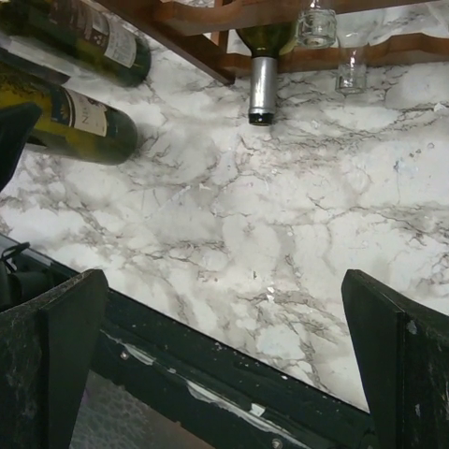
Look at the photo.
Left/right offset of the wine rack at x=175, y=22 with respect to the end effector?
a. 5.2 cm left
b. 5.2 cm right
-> a. 5.2 cm left
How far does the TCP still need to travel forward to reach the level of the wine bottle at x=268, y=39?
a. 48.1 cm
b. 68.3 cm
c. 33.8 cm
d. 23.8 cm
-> c. 33.8 cm
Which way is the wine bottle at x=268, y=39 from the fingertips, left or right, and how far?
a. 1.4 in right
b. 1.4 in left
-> a. 1.4 in right
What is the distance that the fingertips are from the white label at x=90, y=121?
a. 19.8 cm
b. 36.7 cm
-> b. 36.7 cm
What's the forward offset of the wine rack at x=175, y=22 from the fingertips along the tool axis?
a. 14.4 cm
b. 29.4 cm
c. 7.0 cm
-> b. 29.4 cm
